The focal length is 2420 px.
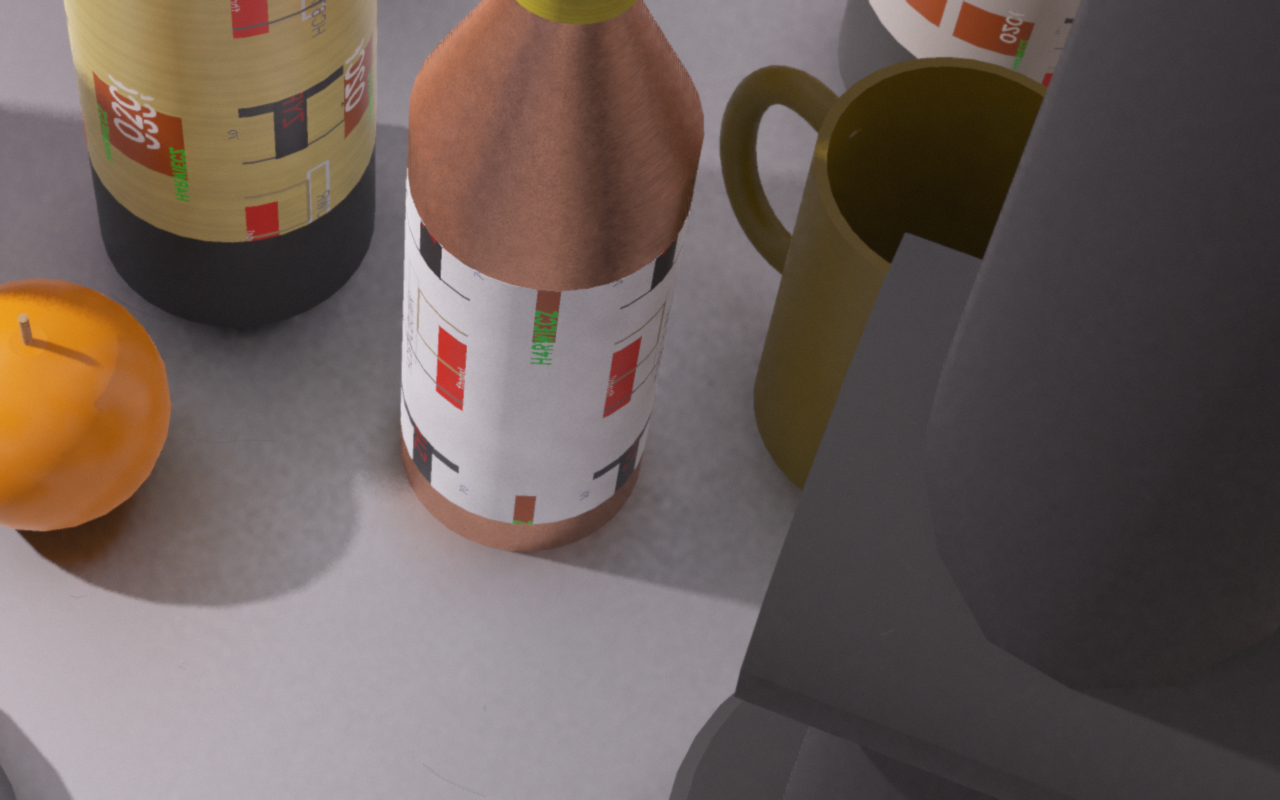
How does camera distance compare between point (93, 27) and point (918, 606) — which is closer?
point (918, 606)

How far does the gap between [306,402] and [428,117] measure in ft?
0.497

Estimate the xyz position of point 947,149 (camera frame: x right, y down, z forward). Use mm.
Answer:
(79, -64, 619)

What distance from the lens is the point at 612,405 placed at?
579 mm

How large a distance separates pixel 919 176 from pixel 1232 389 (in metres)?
0.342

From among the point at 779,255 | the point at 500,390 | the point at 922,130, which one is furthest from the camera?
the point at 779,255

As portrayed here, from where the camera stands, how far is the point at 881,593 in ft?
1.298

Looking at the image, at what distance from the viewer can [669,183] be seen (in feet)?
1.694

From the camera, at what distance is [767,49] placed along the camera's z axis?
0.727 metres

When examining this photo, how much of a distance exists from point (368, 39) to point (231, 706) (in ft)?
0.552

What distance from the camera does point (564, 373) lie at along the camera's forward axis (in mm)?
557

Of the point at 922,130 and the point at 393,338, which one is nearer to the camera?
the point at 922,130

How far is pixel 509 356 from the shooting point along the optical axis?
551 mm

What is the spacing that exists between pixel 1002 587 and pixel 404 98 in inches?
14.56

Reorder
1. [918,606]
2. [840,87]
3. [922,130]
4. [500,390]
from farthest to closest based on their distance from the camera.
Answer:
[840,87] > [922,130] > [500,390] > [918,606]

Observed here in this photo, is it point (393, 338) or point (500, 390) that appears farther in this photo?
point (393, 338)

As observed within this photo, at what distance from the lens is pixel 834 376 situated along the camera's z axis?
0.600 m

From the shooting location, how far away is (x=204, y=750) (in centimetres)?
59.2

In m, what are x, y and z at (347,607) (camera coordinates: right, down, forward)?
(-0.074, 0.053, 0.616)

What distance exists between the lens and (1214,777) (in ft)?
1.290

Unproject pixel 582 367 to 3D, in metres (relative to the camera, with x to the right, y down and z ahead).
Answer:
(-0.013, -0.007, 0.556)

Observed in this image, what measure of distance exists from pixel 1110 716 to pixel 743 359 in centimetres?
28.5

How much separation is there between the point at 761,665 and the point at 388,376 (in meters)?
0.262
